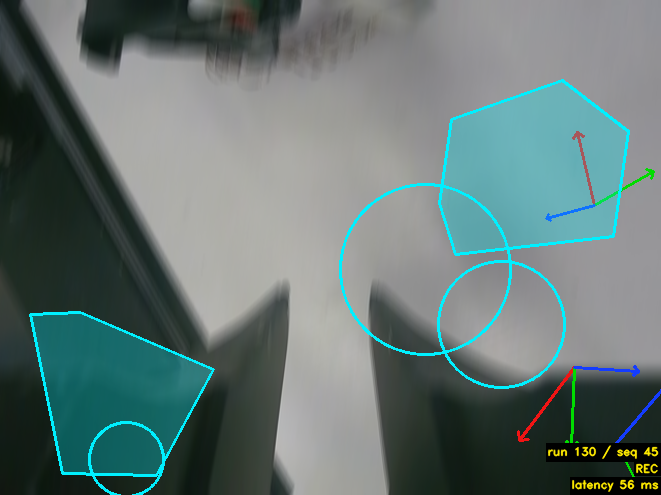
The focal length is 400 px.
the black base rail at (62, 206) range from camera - 37.1 centimetres
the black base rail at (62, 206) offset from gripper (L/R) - Left 24.9 centimetres
